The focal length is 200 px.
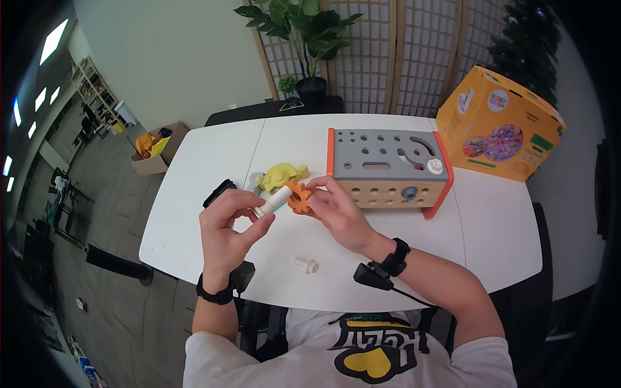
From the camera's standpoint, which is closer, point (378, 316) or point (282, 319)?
point (378, 316)

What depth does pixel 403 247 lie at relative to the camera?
263mm

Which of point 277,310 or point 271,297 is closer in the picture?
point 271,297

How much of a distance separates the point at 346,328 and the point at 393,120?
25.20 inches

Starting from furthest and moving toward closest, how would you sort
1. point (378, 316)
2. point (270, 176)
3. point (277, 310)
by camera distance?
point (277, 310), point (270, 176), point (378, 316)

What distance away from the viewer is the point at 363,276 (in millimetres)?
297

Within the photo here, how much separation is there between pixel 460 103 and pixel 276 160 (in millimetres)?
570

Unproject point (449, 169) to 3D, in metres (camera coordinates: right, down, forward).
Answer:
(0.271, -0.039, 0.307)

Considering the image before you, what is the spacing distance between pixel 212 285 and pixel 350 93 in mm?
1316

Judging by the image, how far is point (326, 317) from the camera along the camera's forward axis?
39.8cm

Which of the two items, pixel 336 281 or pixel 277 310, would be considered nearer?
pixel 336 281

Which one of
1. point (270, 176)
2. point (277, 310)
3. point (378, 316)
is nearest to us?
point (378, 316)

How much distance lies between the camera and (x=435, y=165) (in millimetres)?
312

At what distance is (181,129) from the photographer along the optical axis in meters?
1.558

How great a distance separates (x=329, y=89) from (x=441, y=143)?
1033 millimetres

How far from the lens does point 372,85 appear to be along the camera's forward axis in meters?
1.110

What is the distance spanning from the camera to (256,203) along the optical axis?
25.8cm

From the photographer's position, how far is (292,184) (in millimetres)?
289

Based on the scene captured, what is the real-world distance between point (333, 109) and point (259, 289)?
1128 mm

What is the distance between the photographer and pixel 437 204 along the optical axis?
36.7 cm

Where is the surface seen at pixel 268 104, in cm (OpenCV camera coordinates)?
(-28.6, -63.3, 136.6)

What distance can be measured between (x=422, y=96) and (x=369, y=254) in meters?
1.318

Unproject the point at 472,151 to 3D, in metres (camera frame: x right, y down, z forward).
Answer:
(0.462, -0.106, 0.407)
